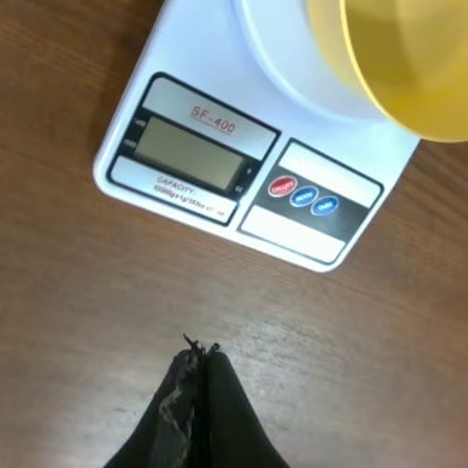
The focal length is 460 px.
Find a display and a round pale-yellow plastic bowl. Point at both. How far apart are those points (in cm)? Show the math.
Display: pixel (173, 148), depth ≈ 21.6 cm
Round pale-yellow plastic bowl: pixel (454, 34), depth ≈ 21.0 cm
Difference across the image ≈ 13.9 cm
Depth difference = 21.6 - 21.0 = 0.6 cm
Total distance = √(difference across the image² + depth difference²) = √(13.9² + 0.6²) = 13.9 cm
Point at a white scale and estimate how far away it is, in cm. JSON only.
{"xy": [248, 149], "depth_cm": 22.5}
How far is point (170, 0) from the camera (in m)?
0.19
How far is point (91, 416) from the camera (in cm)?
27.6
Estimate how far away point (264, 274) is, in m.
0.28
